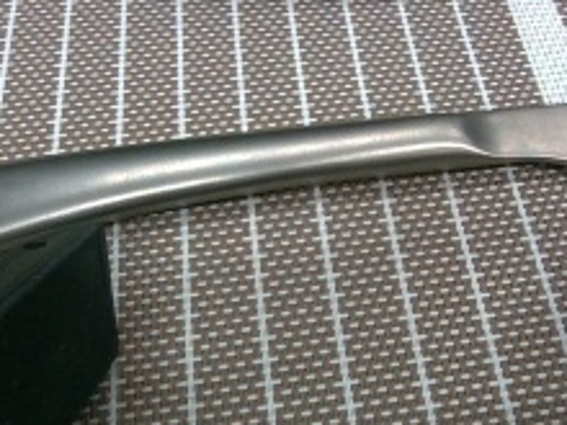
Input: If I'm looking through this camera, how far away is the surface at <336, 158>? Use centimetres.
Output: About 10.6 centimeters
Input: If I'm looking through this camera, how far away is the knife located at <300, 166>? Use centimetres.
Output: About 10.6 centimeters
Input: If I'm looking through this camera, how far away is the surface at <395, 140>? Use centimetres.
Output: About 10.7 centimeters
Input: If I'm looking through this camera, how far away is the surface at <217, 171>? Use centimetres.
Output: About 10.7 centimeters
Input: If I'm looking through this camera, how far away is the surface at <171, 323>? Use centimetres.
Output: About 9.9 centimeters
